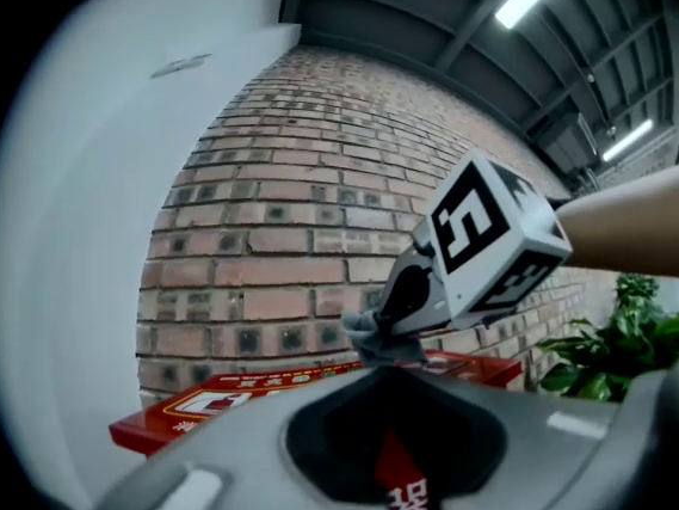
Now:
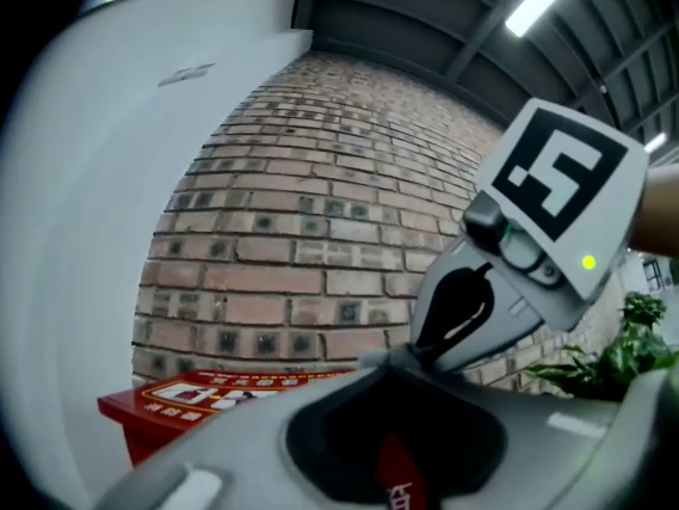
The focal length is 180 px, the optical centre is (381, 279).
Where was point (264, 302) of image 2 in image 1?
[285, 295]
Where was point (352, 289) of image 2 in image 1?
[374, 276]
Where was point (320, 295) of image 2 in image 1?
[343, 284]
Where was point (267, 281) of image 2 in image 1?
[287, 272]
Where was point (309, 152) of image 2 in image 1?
[314, 142]
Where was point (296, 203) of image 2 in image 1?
[308, 192]
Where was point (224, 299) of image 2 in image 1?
[240, 295]
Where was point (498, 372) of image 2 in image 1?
[512, 349]
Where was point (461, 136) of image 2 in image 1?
[456, 126]
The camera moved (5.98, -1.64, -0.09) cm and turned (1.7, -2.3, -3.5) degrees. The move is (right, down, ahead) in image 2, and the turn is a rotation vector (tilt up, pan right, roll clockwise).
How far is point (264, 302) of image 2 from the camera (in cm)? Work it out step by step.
Match in image 1: (285, 295)
Lens distortion: too large to triangulate
Depth ≈ 29.6 cm
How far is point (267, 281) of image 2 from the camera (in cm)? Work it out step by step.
Match in image 1: (287, 272)
Lens distortion: too large to triangulate
Depth ≈ 30.9 cm
